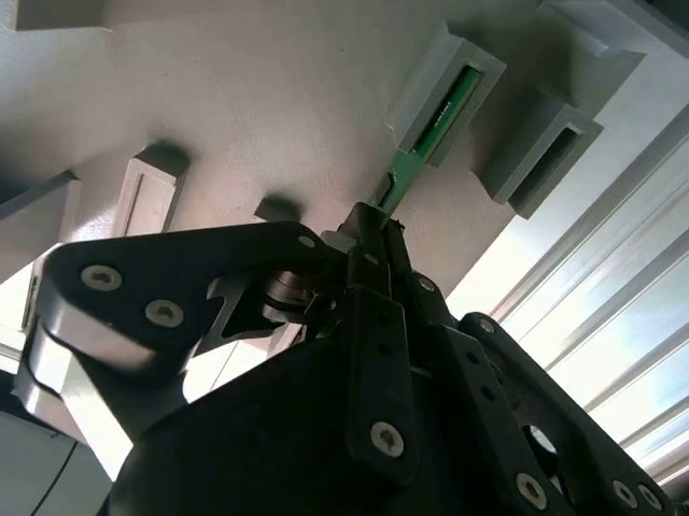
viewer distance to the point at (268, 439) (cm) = 6
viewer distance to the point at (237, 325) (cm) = 10
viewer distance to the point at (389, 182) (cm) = 16
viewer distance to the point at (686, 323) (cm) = 19
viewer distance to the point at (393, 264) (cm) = 13
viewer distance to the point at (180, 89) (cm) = 15
